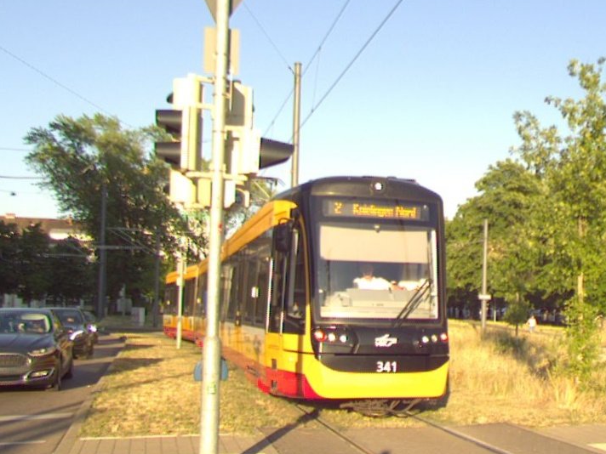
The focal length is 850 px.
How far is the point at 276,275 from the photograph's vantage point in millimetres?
12821

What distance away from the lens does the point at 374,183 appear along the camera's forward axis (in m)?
11.9

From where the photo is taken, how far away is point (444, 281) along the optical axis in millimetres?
11790

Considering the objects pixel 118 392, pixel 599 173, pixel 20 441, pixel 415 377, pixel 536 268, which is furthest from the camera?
pixel 536 268

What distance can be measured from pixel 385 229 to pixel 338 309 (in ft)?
4.40

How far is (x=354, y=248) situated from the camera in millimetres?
11854

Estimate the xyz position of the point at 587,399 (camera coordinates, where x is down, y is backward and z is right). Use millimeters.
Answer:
(2619, -12709, 4460)

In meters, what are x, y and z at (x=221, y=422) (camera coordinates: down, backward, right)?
(2.48, -11.18, -1.01)

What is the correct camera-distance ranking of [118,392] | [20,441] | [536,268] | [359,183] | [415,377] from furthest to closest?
1. [536,268]
2. [118,392]
3. [359,183]
4. [415,377]
5. [20,441]

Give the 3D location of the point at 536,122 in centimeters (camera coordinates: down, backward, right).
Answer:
(-170, -1371, 386)

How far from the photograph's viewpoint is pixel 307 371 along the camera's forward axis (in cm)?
1126

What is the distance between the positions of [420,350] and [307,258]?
9.60 ft

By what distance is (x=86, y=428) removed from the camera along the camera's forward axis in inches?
415

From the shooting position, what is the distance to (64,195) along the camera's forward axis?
84.8 m

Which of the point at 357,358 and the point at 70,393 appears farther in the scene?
the point at 70,393

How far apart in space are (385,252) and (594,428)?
3705 mm

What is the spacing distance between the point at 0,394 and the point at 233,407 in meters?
4.94

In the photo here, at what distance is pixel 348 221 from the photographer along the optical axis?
11.7 meters

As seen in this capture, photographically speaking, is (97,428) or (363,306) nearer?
(97,428)

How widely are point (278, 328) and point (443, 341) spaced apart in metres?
2.48

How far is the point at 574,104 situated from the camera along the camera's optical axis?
14025 millimetres

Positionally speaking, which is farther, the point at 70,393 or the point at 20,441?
the point at 70,393

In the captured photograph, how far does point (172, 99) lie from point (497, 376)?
545 inches
